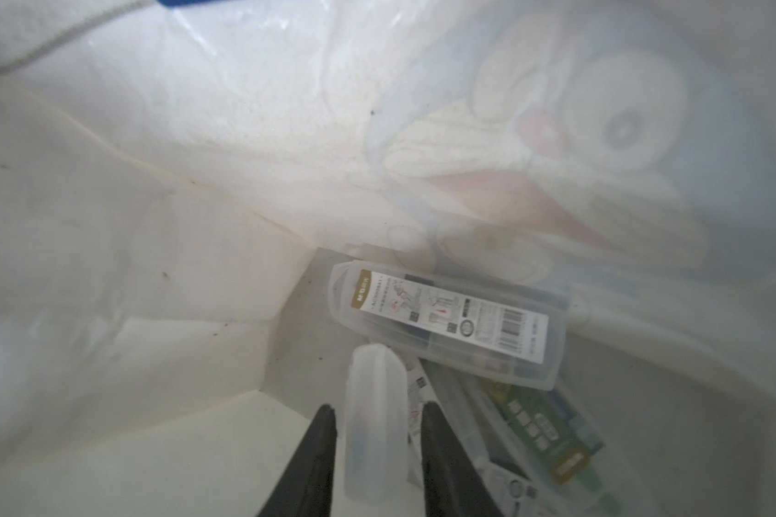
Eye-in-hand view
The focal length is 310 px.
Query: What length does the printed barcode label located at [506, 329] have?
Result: About 110 mm
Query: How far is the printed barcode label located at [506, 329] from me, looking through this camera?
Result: About 168 mm
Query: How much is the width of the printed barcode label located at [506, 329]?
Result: About 23 mm
